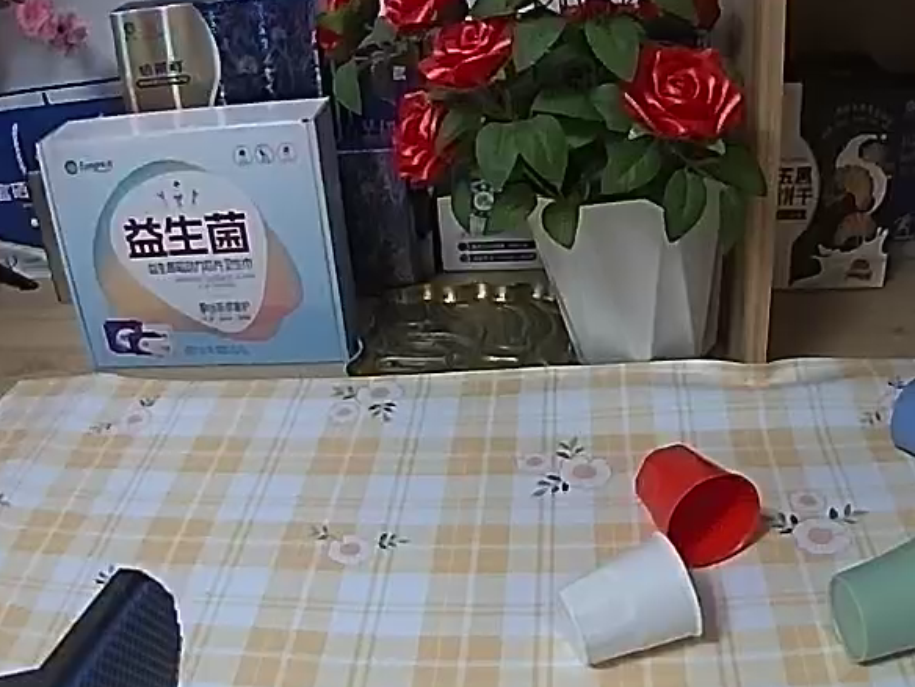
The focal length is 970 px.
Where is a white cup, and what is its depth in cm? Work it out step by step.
Position in the image: (643, 599)
Opposite edges: (565, 619), (691, 579)
Size in the image = √((691 - 565)² + (619 - 579)²) = 132 px
Actual size ≈ 6.8 cm
Depth = focal length · actual size / size in the image = 970 · 6.8 / 132 = 50.0 cm
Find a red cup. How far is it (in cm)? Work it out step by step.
Position in the image: (704, 508)
Opposite edges: (660, 448), (740, 551)
Size in the image = √((740 - 660)² + (551 - 448)²) = 130 px
Actual size ≈ 8.3 cm
Depth = focal length · actual size / size in the image = 970 · 8.3 / 130 = 61.9 cm
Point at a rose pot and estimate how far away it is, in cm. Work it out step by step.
Position in the image: (633, 295)
Opposite edges: (553, 288), (716, 273)
Size in the image = √((716 - 553)² + (288 - 273)²) = 164 px
Actual size ≈ 12.8 cm
Depth = focal length · actual size / size in the image = 970 · 12.8 / 164 = 75.7 cm
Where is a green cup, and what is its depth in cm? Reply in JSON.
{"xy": [903, 599], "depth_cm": 46.9}
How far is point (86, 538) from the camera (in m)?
0.591
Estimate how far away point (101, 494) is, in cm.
63.6
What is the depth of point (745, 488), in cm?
57.3
